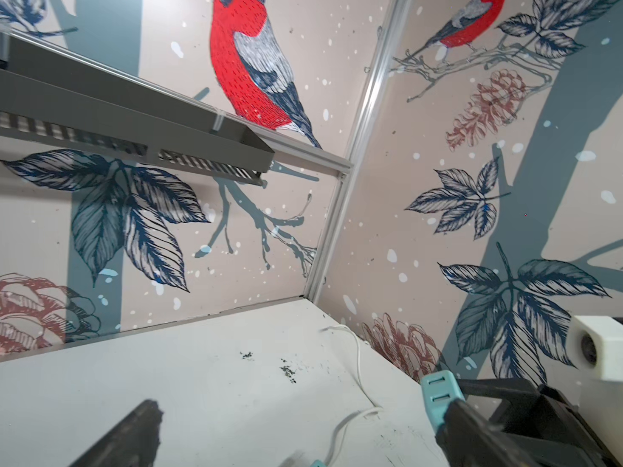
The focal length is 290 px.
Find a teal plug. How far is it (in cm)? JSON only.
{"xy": [439, 384], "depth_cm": 22.2}
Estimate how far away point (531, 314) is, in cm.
57.9
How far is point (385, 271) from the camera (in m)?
0.801
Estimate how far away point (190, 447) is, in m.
0.395
